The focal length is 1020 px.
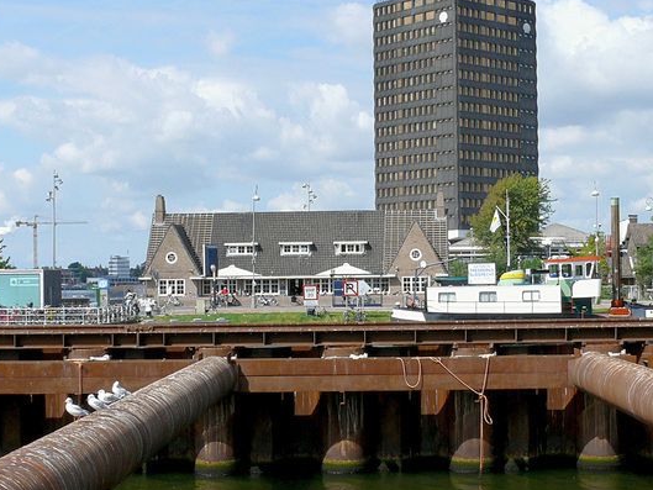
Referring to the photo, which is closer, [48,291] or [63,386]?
[63,386]

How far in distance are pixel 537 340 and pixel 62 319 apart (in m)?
40.3

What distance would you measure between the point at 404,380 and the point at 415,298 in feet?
184

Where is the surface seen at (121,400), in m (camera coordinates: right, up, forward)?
(-3.12, -2.39, 15.81)

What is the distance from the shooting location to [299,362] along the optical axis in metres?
22.4

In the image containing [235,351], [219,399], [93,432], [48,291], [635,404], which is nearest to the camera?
[93,432]

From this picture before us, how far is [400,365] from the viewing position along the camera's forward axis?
22347 millimetres

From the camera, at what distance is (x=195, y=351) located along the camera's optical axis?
24.9m

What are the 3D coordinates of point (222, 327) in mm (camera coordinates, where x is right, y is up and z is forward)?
(-2869, -2315, 28564)

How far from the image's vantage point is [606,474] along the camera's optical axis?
22.0 m

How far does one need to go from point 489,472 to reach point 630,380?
5835mm

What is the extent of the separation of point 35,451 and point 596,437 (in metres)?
14.8

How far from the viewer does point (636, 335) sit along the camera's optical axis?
26.8 meters

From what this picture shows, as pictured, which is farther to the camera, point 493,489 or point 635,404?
point 493,489

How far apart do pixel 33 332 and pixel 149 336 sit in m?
3.48

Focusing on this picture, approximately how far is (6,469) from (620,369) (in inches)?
494

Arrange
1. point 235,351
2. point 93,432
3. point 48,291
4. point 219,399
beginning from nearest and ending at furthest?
point 93,432, point 219,399, point 235,351, point 48,291

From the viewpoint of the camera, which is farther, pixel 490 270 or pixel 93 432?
pixel 490 270

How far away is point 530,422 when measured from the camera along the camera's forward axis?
75.9ft

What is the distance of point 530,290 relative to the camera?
50376mm

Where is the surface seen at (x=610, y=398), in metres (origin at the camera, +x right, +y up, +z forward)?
(5.29, -2.86, 18.59)

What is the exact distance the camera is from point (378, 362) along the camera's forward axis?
22.3 m

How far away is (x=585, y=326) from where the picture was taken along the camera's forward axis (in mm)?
27245
